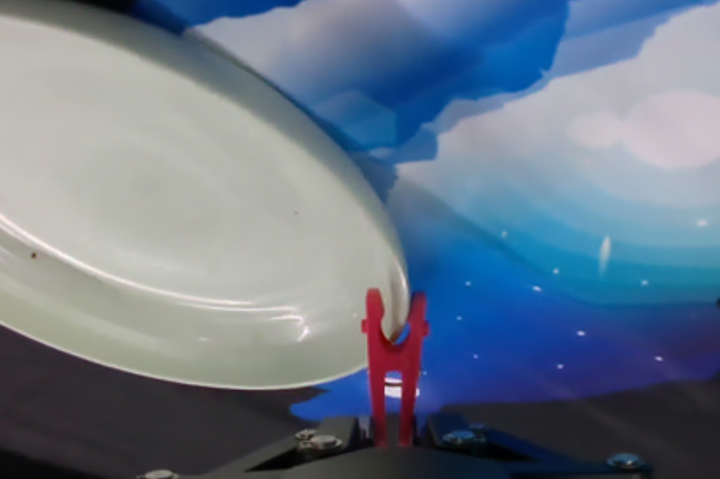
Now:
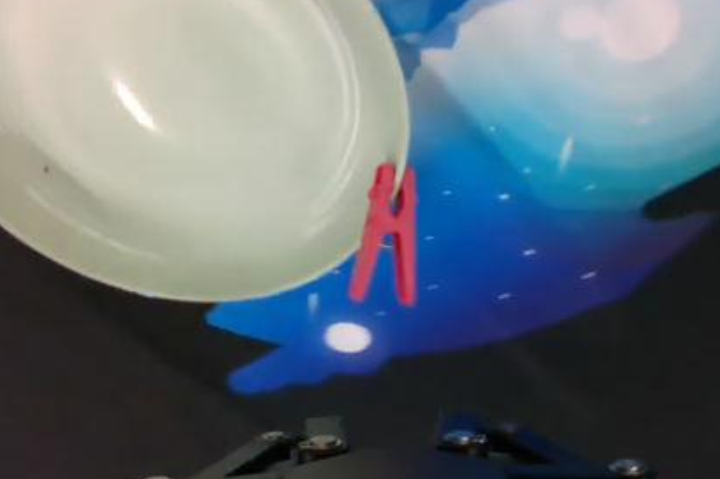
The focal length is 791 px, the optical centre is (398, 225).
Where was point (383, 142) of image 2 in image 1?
[372, 256]
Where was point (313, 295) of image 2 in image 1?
hidden
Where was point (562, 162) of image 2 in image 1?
[602, 261]
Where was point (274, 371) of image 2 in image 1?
[325, 413]
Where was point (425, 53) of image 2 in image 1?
[401, 167]
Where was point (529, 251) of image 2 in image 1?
[576, 333]
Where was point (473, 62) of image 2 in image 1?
[463, 171]
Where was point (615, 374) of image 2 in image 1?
[702, 437]
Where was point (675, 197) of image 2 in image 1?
out of view
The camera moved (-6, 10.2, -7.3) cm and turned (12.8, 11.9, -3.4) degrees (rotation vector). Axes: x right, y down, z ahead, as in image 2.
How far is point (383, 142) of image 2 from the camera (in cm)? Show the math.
Same point in image 1: (372, 256)
Lens distortion: small
Without the rotation = (372, 256) rotated by (-12.8, -11.9, 3.4) degrees = (192, 435)
Disparity in y = 435 - 142 = 293 px
Pixels from centre = 435 - 225 = 210 px
Depth = (focal length · move down - pixels from centre · move ahead) / disparity = (791 · 10.2 - 210 · (-7.3)) / 293 = (8068.2 - (-1533)) / 293 = 9601.2 / 293 = 32.8 cm
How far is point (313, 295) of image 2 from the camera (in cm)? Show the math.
Same point in image 1: hidden, so can't triangulate
Depth by eye ≈ 40.4 cm
